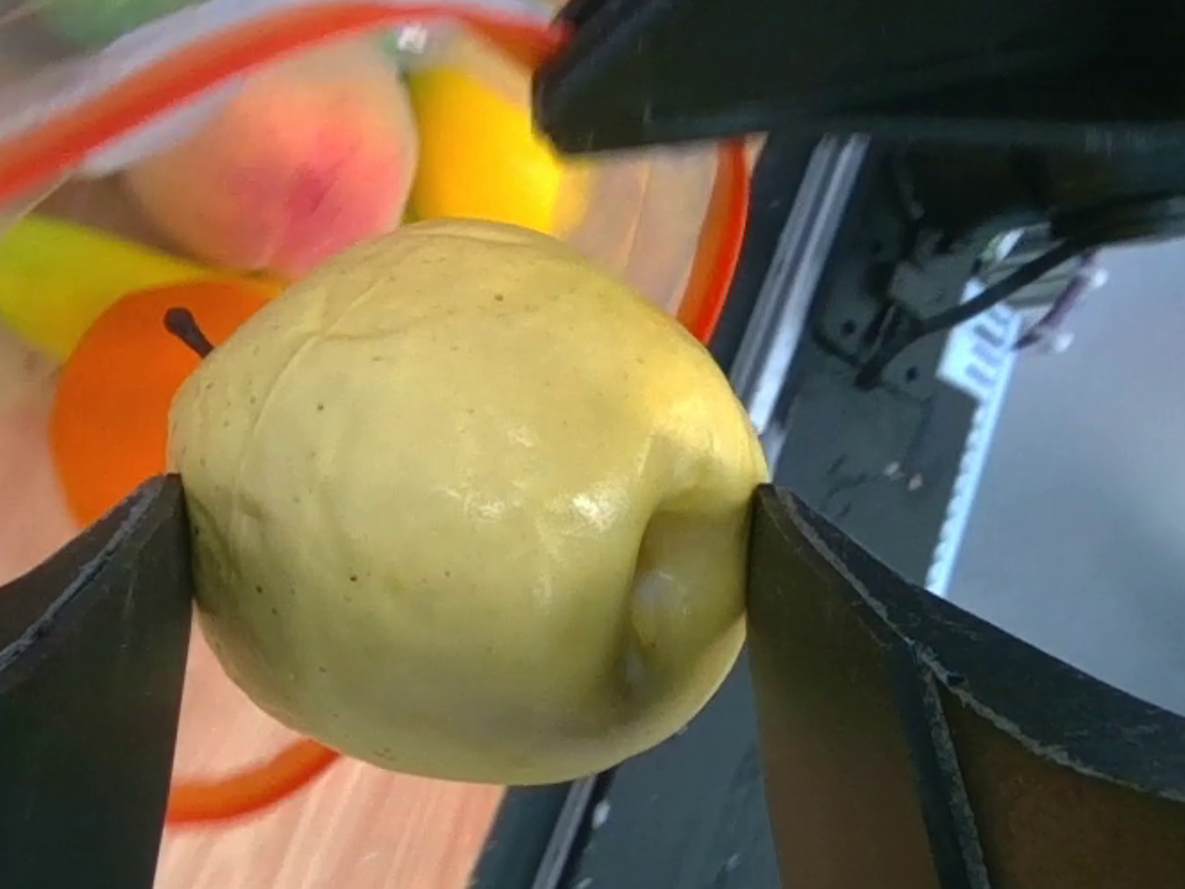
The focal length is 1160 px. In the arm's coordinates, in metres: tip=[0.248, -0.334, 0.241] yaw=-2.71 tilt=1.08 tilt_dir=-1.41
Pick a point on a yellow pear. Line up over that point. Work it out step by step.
Yellow pear: at (470, 465)
Spot straight below the gripper: (477, 515)
Offset right in the image ≈ -0.013 m
Offset up in the image ≈ 0.005 m
Image right, in the arm's axes = (cos(yaw), sin(yaw)) = (cos(-2.71), sin(-2.71)) = (-0.908, -0.418)
Image up, in the arm's axes = (-sin(yaw), cos(yaw)) = (0.418, -0.908)
Move = offset right · image right + offset up · image up = -0.013 · (-0.908, -0.418) + 0.005 · (0.418, -0.908) = (0.014, 0.001) m
Goal = tip + move = (0.248, -0.334) + (0.014, 0.001) = (0.262, -0.333) m
Length of the move = √(0.014² + 0.001²) = 0.014 m
Lined up before the move (within 0.02 m)? 0.014 < 0.02, so yes
